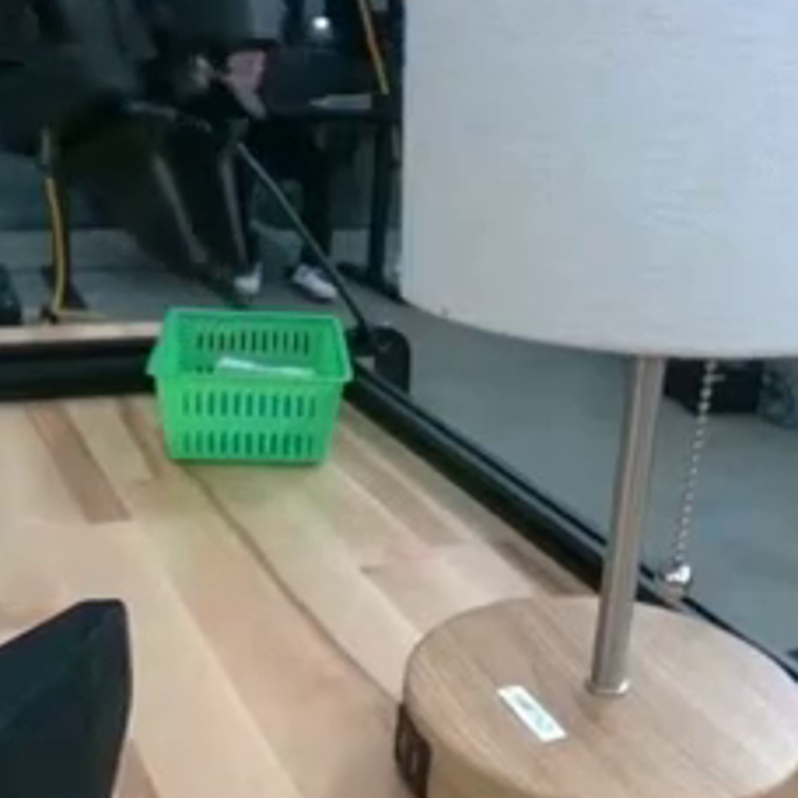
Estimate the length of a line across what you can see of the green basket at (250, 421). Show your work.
Real size: about 10.3 cm
Opposite edges: (155, 383), (340, 389)
Size in the image = sqrt((340 - 155)^2 + (389 - 383)^2) = 185 px
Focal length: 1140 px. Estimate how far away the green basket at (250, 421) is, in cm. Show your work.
Depth = focal length * real size / size in the image = 1140 * 10.3 / 185 = 63.5 cm
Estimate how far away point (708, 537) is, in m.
2.75
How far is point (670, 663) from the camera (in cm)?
40.6
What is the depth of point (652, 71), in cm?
25.8
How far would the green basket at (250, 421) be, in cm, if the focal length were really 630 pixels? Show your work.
Depth = focal length * real size / size in the image = 630 * 10.3 / 185 = 35.1 cm
